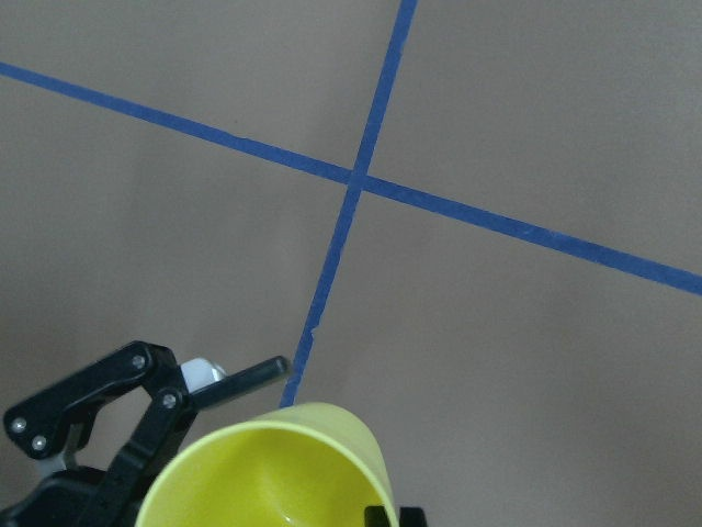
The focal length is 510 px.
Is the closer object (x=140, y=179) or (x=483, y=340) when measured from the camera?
(x=483, y=340)

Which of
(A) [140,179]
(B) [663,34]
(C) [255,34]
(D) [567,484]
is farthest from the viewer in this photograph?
(A) [140,179]

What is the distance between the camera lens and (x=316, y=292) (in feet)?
1.11

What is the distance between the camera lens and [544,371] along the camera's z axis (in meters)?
0.29

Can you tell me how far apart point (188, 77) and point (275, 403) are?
0.24 metres

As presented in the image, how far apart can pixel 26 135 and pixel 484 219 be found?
0.38 m

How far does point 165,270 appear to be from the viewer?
38.0 cm

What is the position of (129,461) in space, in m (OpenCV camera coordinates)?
(-0.087, 0.078, 0.198)

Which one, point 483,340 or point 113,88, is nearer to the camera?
point 483,340

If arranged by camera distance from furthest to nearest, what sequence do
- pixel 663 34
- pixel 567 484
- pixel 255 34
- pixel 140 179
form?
1. pixel 140 179
2. pixel 255 34
3. pixel 567 484
4. pixel 663 34

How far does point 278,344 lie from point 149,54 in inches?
9.26

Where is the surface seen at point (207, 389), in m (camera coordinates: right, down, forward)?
(-0.062, 0.055, 0.218)

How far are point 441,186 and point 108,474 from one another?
22.8 centimetres

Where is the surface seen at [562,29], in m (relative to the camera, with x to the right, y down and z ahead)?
(0.119, -0.131, 0.284)

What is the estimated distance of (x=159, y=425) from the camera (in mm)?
206

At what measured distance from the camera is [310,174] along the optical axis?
338 millimetres

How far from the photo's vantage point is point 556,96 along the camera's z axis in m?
0.29

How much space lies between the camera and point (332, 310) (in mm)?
336

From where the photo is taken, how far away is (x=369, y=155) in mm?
324

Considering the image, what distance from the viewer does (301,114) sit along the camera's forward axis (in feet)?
1.11

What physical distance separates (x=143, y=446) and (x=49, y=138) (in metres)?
0.32

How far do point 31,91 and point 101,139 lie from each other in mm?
87

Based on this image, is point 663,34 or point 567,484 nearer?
point 663,34
